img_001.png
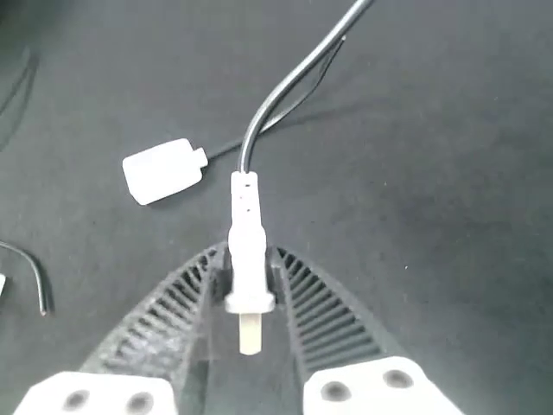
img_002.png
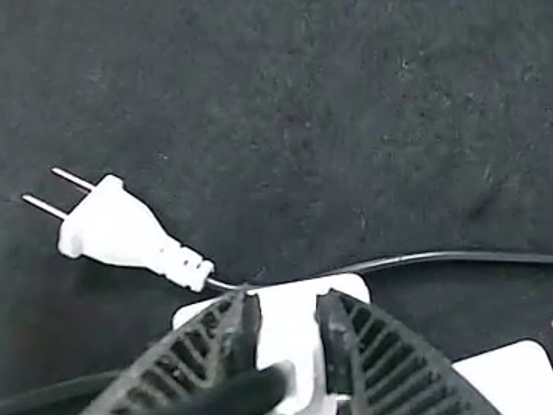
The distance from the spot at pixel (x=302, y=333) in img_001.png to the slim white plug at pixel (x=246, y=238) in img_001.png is 0.043 m.
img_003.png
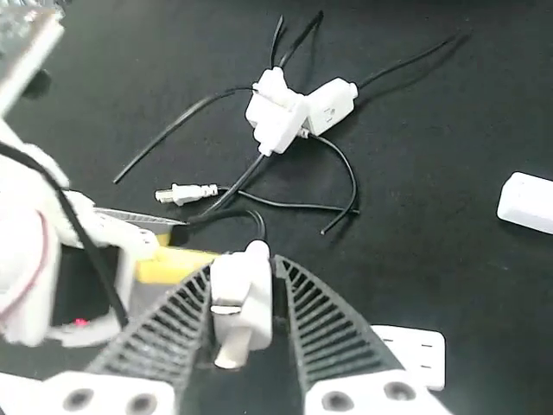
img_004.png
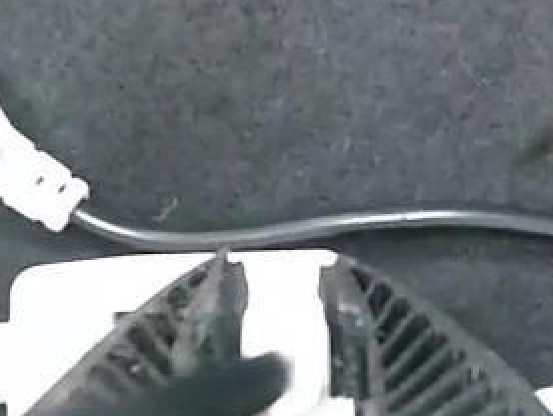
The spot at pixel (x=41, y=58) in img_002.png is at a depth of 0.226 m.
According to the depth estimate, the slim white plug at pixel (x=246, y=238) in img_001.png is 0.126 m from the camera.
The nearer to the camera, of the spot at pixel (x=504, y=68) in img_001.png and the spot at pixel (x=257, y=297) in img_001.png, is the spot at pixel (x=257, y=297) in img_001.png.
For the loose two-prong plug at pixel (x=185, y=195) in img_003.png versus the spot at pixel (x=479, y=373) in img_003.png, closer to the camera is the spot at pixel (x=479, y=373) in img_003.png.
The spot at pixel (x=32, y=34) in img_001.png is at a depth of 0.380 m.
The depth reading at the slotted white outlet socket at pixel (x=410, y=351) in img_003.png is 0.228 m.
